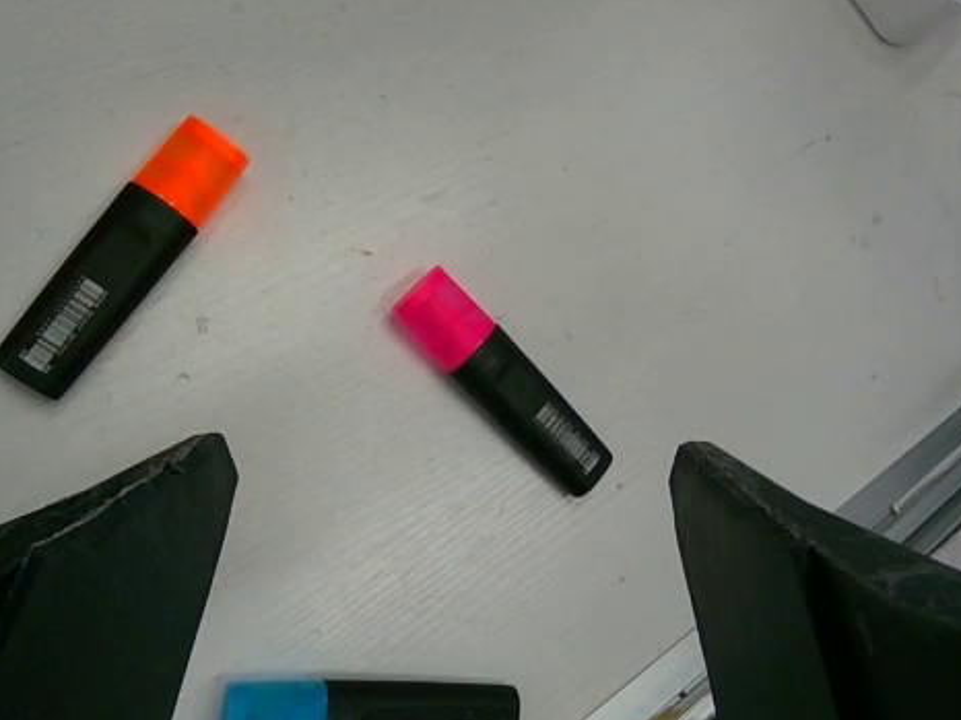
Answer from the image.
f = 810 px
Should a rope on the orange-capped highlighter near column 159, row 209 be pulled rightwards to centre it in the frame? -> Yes
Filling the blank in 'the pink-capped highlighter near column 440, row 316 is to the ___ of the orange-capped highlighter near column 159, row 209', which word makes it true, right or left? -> Right
